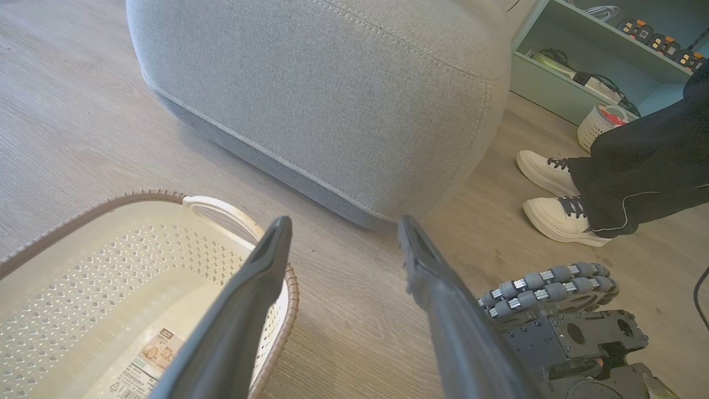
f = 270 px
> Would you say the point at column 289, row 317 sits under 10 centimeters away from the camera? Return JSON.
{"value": false}
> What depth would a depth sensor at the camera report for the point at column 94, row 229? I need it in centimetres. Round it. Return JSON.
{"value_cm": 26}
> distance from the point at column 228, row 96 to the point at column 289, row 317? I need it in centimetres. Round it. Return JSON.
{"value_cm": 31}
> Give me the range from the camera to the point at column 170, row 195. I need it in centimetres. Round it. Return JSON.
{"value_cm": 29}
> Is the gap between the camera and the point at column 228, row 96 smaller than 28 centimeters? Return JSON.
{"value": false}
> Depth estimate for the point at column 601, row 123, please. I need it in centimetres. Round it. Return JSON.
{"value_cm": 112}
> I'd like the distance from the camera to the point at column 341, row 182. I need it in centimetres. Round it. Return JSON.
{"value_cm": 40}
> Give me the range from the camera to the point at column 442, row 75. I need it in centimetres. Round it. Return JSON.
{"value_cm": 29}
